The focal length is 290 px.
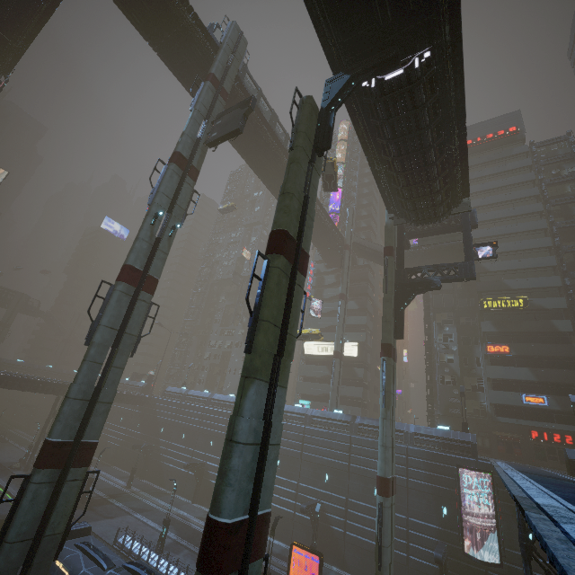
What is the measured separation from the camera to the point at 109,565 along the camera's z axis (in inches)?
586

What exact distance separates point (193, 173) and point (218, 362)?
53.7 m

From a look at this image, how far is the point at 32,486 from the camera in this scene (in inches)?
478

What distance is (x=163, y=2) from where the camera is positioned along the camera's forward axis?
2305 cm

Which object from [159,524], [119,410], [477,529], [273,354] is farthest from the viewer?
[119,410]

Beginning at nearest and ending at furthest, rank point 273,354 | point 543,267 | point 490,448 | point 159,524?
point 273,354
point 159,524
point 490,448
point 543,267

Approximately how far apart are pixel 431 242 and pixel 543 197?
23.1m

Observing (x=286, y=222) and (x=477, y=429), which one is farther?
(x=477, y=429)

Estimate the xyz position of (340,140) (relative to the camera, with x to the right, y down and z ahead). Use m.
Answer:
(12.70, -34.90, 68.31)

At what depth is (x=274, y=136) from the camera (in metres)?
33.5

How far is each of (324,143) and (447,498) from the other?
105ft

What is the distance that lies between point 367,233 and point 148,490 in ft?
184

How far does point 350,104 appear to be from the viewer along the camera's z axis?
1684 centimetres

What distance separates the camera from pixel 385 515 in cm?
1814

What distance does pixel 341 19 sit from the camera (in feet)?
41.9

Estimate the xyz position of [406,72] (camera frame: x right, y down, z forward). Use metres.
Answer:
(5.49, -9.92, 13.26)

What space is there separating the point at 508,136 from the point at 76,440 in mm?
67389

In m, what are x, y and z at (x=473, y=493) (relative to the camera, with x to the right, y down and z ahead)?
(16.65, 18.50, 25.80)

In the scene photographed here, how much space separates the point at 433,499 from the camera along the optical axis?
26984 mm

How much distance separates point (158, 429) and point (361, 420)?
35066 millimetres

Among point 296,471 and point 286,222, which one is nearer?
point 286,222

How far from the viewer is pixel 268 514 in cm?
858

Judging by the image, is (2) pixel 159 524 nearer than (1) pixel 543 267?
Yes
